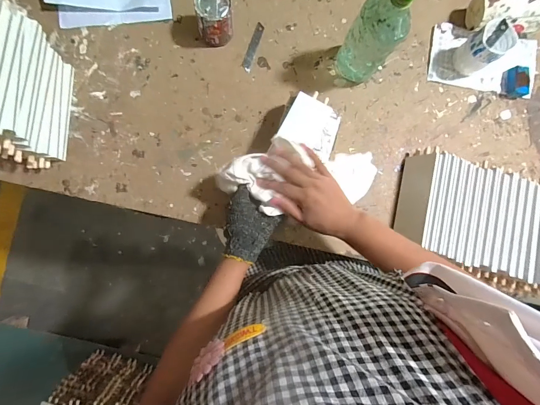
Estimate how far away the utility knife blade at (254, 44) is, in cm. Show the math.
Opposite edges: (261, 23), (244, 70)
Actual span ≈ 9.7 cm
Span in pixels = √((261 − 244)² + (70 − 23)²) = 50 px
Focal length ≈ 290 px
Depth = focal length × actual span ÷ span in pixels = 290 × 9.7 ÷ 50 = 56.3 cm
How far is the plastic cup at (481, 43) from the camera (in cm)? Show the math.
Opposite edges: (454, 69), (512, 26)
Actual span ≈ 13.8 cm
Span in pixels = √((512 − 454)² + (69 − 26)²) = 72 px
Depth = focal length × actual span ÷ span in pixels = 290 × 13.8 ÷ 72 = 55.6 cm
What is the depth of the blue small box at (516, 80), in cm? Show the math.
Opposite edges: (516, 66), (516, 98)
Actual span ≈ 6.6 cm
Span in pixels = 98 − 66 = 32 px
Depth = focal length × actual span ÷ span in pixels = 290 × 6.6 ÷ 32 = 59.8 cm
